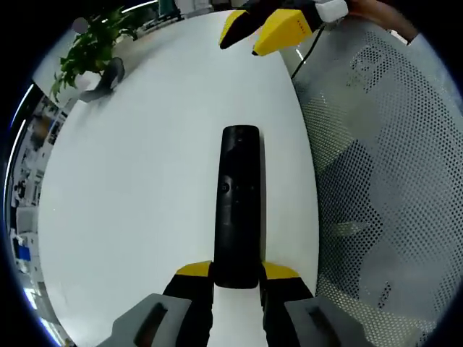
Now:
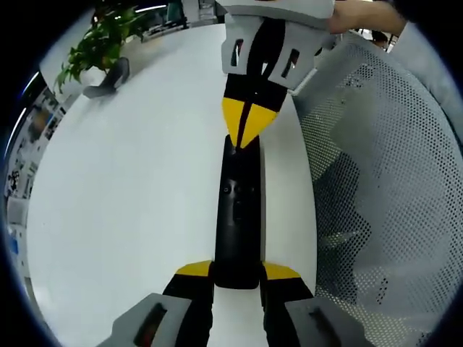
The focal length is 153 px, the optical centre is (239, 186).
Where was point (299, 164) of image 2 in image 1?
[301, 156]
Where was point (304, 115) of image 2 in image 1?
[308, 99]
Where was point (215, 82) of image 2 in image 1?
[212, 73]
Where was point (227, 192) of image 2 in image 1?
[225, 190]
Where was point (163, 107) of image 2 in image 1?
[160, 104]
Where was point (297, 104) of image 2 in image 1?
[299, 89]
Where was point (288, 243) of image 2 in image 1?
[289, 241]
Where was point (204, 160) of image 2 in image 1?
[201, 156]
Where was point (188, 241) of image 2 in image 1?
[189, 241]
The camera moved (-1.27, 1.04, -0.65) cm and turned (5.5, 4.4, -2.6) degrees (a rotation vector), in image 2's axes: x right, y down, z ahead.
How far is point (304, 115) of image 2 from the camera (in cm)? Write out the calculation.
In image 1: (308, 99)
Lens distortion: too large to triangulate
Estimated depth ~ 18.9 cm
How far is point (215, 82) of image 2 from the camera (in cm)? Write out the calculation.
In image 1: (212, 73)
Lens distortion: too large to triangulate
Estimated depth ~ 22.8 cm
